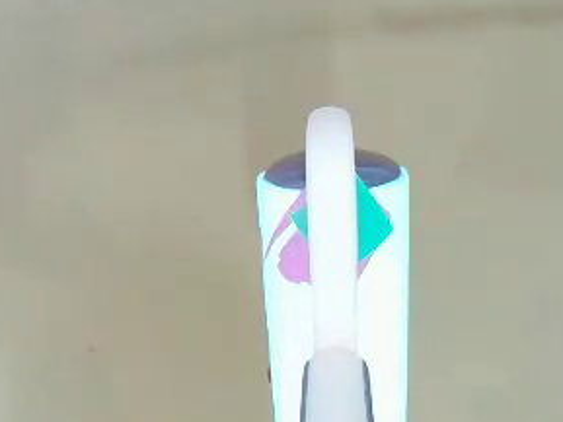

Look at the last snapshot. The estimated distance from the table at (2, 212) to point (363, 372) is 26.5 centimeters.
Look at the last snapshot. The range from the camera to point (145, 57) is 35.3 centimeters.
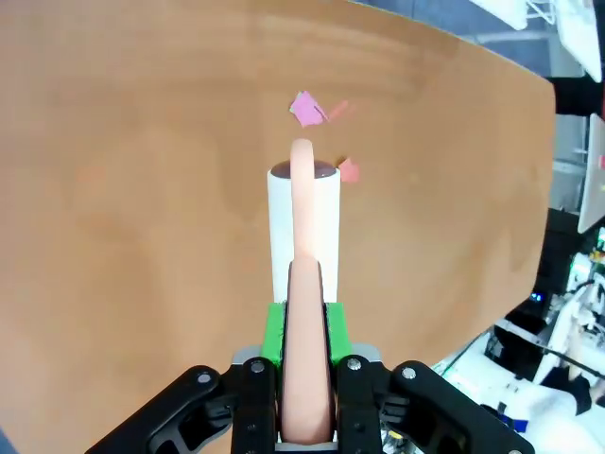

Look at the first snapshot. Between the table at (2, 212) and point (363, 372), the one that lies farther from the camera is the table at (2, 212).
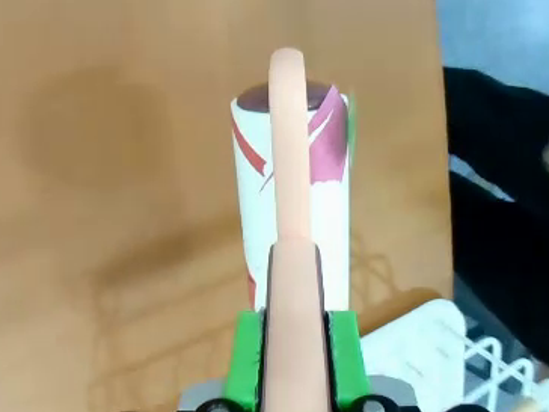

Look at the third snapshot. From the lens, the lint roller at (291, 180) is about 15.6 centimeters away.
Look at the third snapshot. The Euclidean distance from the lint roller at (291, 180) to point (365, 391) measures 6.5 centimeters.
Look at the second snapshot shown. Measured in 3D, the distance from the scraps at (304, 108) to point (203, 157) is 11.6 centimeters.
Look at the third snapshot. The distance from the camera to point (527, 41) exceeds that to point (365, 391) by 135.1 centimeters.
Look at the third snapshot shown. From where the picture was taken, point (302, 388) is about 11.8 centimeters away.
